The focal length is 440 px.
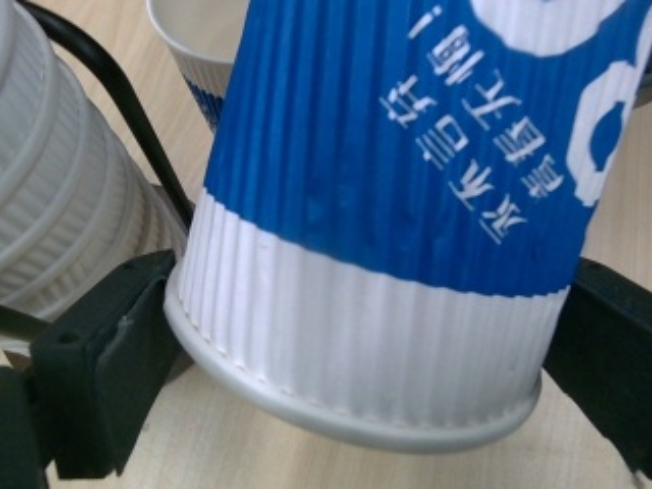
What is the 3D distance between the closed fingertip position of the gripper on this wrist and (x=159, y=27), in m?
0.12

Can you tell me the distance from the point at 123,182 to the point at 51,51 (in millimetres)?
41

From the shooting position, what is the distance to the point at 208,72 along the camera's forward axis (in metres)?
0.16

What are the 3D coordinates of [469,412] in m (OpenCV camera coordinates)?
(0.021, 0.025, 0.065)

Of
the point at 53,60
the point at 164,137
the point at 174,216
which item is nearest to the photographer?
the point at 53,60

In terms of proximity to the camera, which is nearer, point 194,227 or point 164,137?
point 194,227

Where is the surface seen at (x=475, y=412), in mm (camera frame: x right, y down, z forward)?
(22, 25, 66)

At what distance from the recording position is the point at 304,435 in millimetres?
193

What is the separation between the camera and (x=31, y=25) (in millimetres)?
91

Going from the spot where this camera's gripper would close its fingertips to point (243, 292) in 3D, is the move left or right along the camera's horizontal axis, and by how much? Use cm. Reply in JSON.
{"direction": "left", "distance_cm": 1.8}

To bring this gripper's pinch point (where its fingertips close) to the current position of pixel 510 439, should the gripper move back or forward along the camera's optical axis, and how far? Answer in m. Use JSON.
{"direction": "forward", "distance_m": 0.081}

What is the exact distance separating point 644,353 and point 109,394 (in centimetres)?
7.7

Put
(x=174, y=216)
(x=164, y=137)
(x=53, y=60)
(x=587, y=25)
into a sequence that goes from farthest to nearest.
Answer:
(x=164, y=137) → (x=174, y=216) → (x=53, y=60) → (x=587, y=25)

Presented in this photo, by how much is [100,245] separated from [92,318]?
0.06 m

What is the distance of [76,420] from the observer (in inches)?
2.36

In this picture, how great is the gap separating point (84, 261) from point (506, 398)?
0.11 m

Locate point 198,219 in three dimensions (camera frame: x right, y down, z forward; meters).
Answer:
(-0.020, -0.004, 0.070)

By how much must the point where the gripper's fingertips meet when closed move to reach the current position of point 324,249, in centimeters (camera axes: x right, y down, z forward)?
(-0.6, -0.7, -5.5)

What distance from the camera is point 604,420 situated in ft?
0.24

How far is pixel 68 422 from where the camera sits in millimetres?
60

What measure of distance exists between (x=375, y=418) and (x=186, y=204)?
0.14 meters

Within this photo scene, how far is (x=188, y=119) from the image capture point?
0.26 m

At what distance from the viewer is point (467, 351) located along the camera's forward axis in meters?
0.06

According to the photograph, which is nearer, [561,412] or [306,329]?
[306,329]

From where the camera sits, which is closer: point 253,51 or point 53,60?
point 253,51

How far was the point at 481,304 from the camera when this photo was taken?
0.06m

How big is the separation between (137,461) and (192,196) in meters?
0.13
